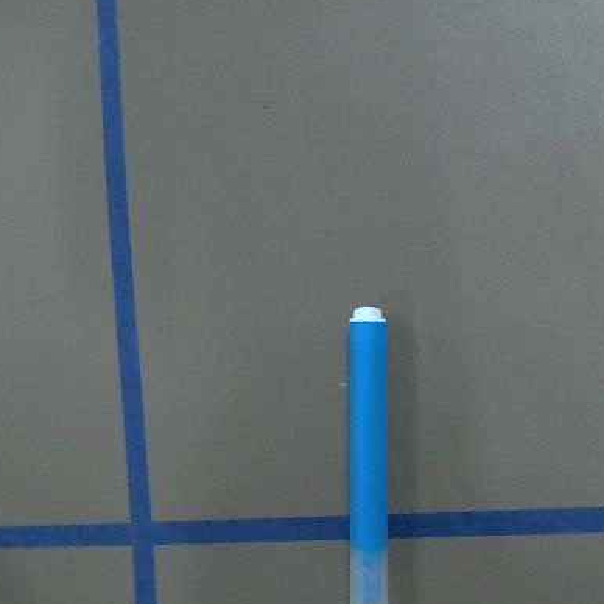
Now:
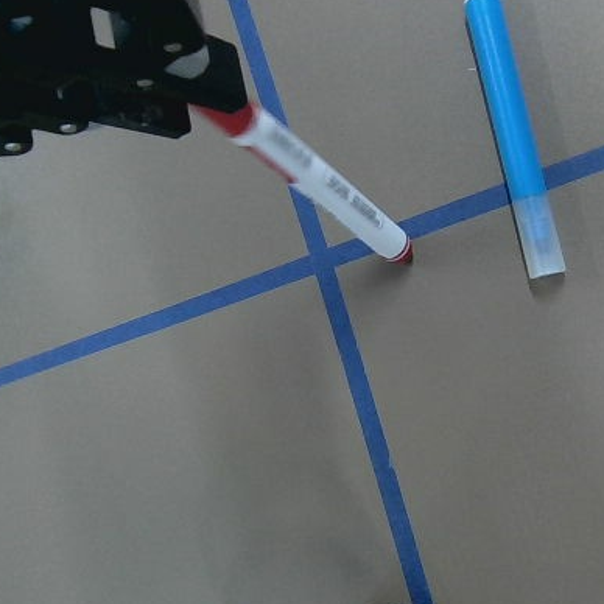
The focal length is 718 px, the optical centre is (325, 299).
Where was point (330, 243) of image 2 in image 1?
[155, 518]
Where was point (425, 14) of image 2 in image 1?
[310, 308]
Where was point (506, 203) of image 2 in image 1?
[345, 538]
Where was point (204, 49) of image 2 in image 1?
moved
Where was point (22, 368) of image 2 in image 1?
out of view
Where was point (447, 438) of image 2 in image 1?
out of view
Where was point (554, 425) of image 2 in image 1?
out of view
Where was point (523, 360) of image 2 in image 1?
out of view
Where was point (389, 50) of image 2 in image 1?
[265, 333]
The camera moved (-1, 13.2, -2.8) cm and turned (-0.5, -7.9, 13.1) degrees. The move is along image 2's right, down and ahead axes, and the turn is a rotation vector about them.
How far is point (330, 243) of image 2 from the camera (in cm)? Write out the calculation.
Same point in image 1: (155, 518)
Lens distortion: small
Corrected for the turn = (155, 518) rotated by (0.5, 7.9, -13.1) degrees = (308, 528)
Disparity in y = 528 - 243 = 285 px
Pixels from centre = 528 - 299 = 229 px
Depth = (focal length * move down - pixels from centre * move ahead) / disparity = (718 * 13.2 - 229 * (-2.8)) / 285 = (9477.6 - (-641.2)) / 285 = 10118.8 / 285 = 35.5 cm
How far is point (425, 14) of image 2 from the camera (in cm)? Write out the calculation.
Same point in image 1: (310, 308)
Lens distortion: small
Corrected for the turn = (310, 308) rotated by (0.5, 7.9, -13.1) degrees = (410, 294)
Disparity in y = 294 - 14 = 280 px
Pixels from centre = 294 - 299 = -5 px
Depth = (focal length * move down - pixels from centre * move ahead) / disparity = (718 * 13.2 - (-5) * (-2.8)) / 280 = (9477.6 - 14) / 280 = 9463.6 / 280 = 33.8 cm
